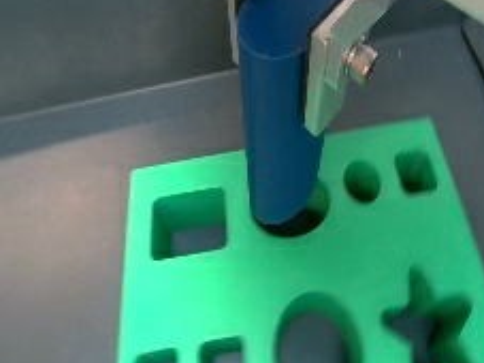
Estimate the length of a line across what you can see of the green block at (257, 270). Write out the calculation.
True span ≈ 22.8 cm
Edge pixels: (126, 270), (482, 270)
Apparent span = 482 − 126 = 356 px
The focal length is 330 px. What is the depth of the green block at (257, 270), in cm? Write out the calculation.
Distance = focal length × true span ÷ apparent span = 330 × 22.8 ÷ 356 = 21.1 cm
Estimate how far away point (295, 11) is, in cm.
12.6
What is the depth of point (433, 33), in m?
0.355
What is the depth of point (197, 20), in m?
0.309
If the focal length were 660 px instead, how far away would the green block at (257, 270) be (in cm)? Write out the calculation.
Distance = focal length × true span ÷ apparent span = 660 × 22.8 ÷ 356 = 42.3 cm
